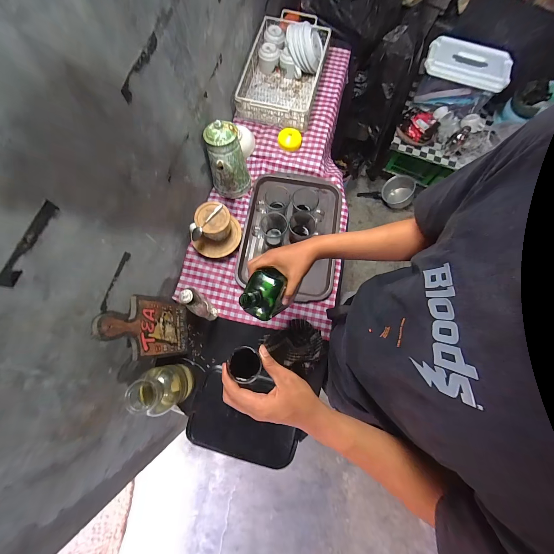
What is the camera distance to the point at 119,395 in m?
0.594

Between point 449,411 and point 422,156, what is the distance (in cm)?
152.8

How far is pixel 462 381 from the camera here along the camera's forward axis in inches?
7.95

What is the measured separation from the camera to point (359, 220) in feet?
5.442

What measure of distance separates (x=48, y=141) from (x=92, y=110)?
9.0cm

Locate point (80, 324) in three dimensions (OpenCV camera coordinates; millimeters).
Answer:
(-341, 83, 420)

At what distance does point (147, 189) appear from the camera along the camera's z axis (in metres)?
0.528

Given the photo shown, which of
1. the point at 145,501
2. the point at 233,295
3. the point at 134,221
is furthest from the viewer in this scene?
the point at 145,501

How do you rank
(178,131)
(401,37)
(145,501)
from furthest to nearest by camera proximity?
(145,501), (401,37), (178,131)

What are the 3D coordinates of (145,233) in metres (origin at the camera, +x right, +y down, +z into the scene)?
(-0.297, -0.098, 0.550)

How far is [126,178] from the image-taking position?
45.7 cm

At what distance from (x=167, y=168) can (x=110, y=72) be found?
0.198 meters

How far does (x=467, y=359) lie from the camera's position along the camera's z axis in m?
0.202

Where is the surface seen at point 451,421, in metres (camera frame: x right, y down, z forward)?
(0.146, 0.121, 0.204)

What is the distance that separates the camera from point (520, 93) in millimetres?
1225

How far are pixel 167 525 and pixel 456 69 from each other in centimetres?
276.9

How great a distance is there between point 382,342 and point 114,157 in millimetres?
520

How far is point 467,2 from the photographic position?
1248mm

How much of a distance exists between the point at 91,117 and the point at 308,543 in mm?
1752

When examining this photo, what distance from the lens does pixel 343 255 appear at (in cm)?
47.1

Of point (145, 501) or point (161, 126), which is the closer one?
point (161, 126)

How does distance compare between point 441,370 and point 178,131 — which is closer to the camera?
point 441,370

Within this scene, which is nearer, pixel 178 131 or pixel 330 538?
pixel 178 131
